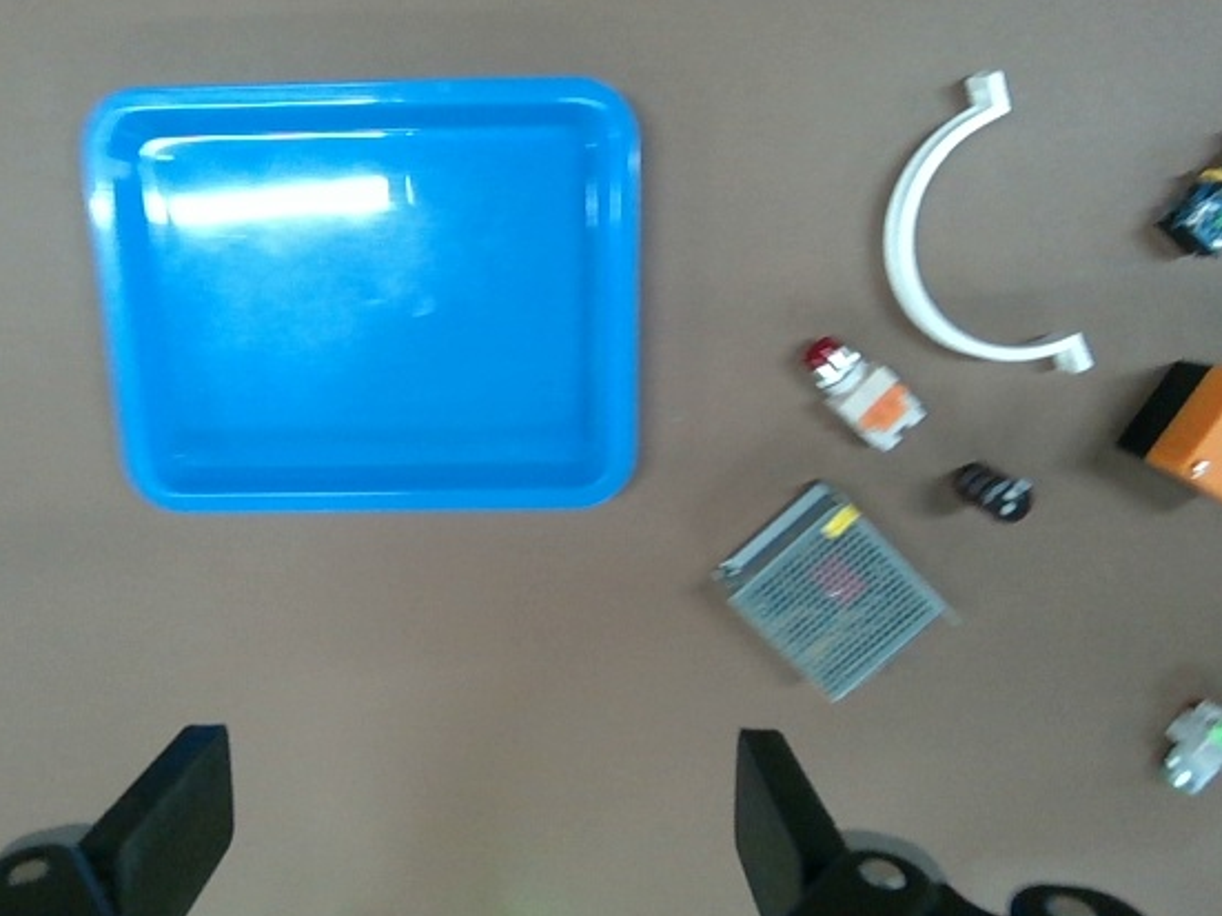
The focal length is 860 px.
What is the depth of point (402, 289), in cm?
56.1
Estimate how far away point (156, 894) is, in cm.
12.2
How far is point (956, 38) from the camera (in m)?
0.523
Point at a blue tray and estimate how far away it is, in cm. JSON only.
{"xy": [369, 285], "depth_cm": 56.0}
